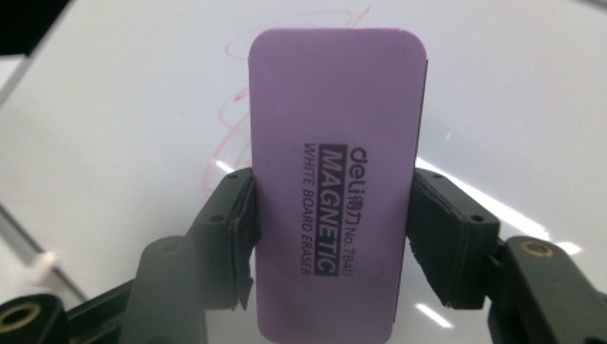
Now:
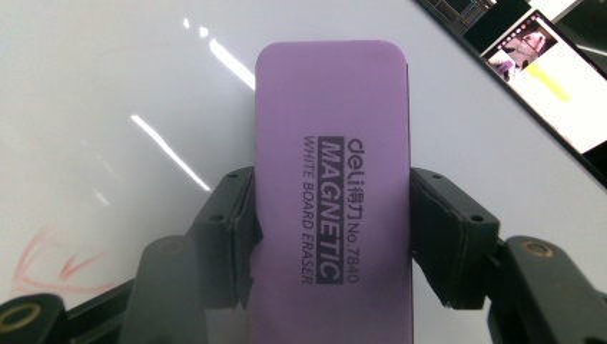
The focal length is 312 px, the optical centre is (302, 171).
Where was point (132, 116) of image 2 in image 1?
hidden
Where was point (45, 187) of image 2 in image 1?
[210, 129]
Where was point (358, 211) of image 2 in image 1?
moved
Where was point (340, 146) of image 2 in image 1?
moved
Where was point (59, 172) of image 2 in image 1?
[217, 119]
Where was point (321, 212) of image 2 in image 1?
moved
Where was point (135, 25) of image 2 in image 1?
[245, 20]
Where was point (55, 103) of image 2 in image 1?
[207, 79]
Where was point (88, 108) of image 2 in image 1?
[226, 77]
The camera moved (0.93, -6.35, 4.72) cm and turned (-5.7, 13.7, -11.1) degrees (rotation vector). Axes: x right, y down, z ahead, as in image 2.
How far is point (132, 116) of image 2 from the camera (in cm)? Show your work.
In image 1: hidden, so can't triangulate
Depth by eye: about 12.4 cm
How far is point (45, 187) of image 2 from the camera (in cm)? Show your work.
In image 1: (210, 129)
Lens distortion: small
Corrected for the turn = (210, 129) rotated by (5.7, -13.7, 11.1) degrees = (133, 63)
Shift in y = 63 - 187 = -124 px
Pixels from centre = 63 - 171 = -108 px
Depth = (focal length * move down - pixels from centre * move ahead) / shift = (312 * (-6.35) - (-108) * 4.72) / (-124) = (-1981.2 - (-509.76)) / (-124) = -1471.44 / (-124) = 11.9 cm
